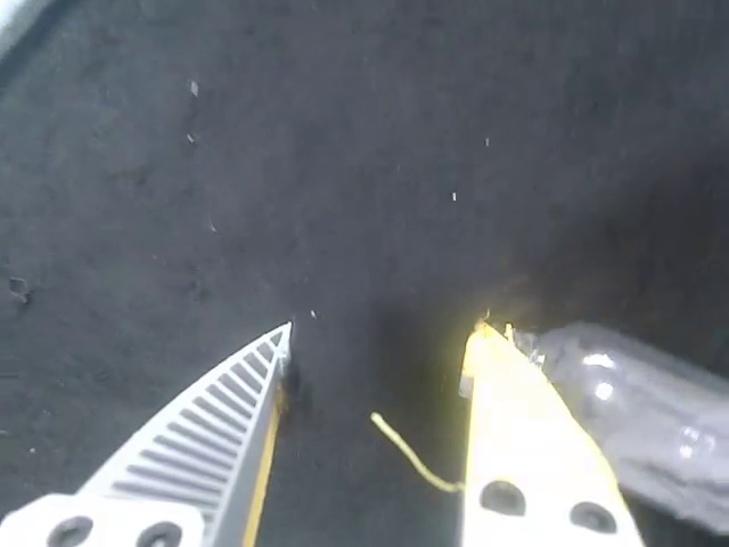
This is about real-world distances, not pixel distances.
The spot at pixel [710, 377] is how far from the spot at pixel [83, 58]? Round it.
=> approximately 21 centimeters
How far is the spot at pixel [306, 382] from the spot at pixel [138, 360]? Round it.
=> approximately 6 centimeters
Camera distance of the spot at pixel [306, 382]? Round it.
=> approximately 17 centimeters
Of the spot at pixel [124, 480] and the spot at pixel [310, 464], is the latter farther from the camera? (Y/N)
=> Y
how far away is the spot at pixel [410, 198] from the camera in this shot
Round it.
=> approximately 16 centimeters
Find the distance between the spot at pixel [710, 377] and the camera. Round it.
=> approximately 16 centimeters
